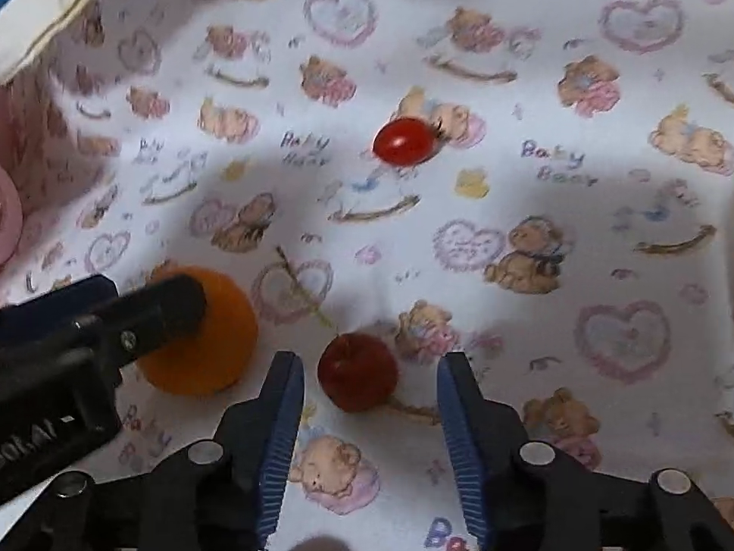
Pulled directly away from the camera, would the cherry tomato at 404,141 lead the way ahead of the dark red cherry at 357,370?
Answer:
yes
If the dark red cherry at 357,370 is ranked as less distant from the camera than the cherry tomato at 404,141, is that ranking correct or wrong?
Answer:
correct
